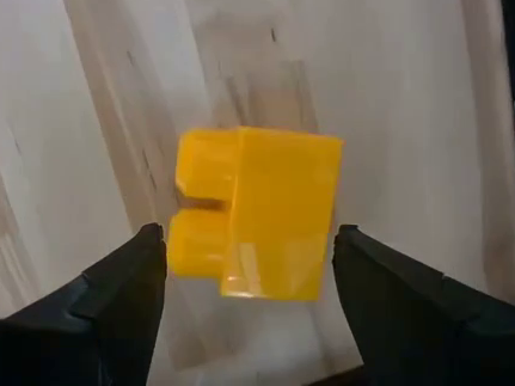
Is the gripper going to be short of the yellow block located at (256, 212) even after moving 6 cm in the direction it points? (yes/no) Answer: No.
